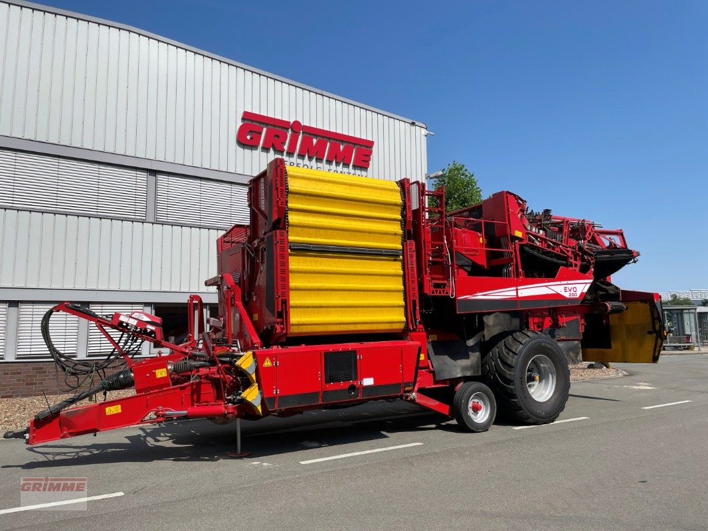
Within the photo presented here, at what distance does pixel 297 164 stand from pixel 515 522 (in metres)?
13.4

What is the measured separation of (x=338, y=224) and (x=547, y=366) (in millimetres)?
4601

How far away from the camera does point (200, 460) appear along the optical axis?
6.66 metres

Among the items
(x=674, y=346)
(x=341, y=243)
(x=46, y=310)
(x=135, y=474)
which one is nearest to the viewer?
(x=135, y=474)

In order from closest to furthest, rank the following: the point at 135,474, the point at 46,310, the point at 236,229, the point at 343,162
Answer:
the point at 135,474 → the point at 236,229 → the point at 46,310 → the point at 343,162

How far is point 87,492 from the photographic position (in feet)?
17.7

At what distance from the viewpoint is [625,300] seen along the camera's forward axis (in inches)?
464

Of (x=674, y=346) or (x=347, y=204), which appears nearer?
(x=347, y=204)

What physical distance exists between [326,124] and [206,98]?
3.89 m

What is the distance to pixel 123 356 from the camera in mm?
7301

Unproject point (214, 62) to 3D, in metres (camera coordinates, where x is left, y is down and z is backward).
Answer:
(3.85, -5.61, -14.88)

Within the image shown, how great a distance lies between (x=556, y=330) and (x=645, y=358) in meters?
2.51

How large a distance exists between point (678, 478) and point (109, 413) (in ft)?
20.7

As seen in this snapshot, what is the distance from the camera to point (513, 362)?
8.52m

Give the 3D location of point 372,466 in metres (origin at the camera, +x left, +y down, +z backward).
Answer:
(-0.21, 2.32, -6.22)

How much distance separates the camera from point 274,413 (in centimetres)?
689

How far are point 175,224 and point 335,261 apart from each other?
8124 millimetres

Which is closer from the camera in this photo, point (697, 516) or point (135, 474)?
point (697, 516)

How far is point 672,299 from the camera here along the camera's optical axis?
6506 cm

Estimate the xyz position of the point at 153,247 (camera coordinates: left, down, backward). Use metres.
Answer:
(5.02, -0.46, -13.51)

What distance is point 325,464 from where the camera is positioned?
20.9 feet

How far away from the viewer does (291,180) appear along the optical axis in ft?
22.7
